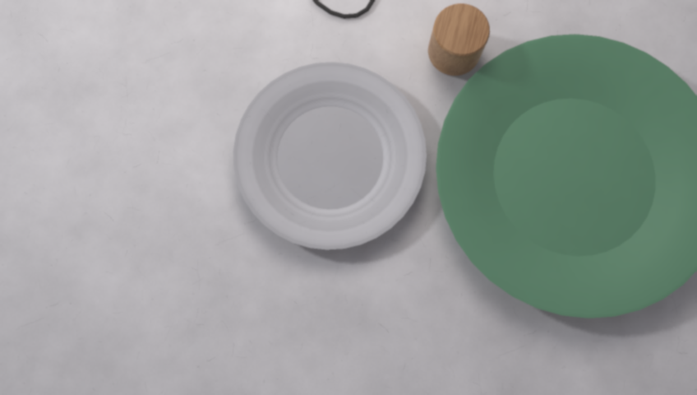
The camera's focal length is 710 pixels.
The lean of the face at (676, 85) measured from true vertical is 68°.
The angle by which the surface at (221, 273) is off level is 0°.
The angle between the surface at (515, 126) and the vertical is 89°.
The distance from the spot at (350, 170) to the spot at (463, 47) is 13 cm.
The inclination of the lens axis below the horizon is 79°.
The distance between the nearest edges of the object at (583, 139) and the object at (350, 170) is 1 cm.
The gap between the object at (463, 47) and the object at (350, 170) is 4 cm.
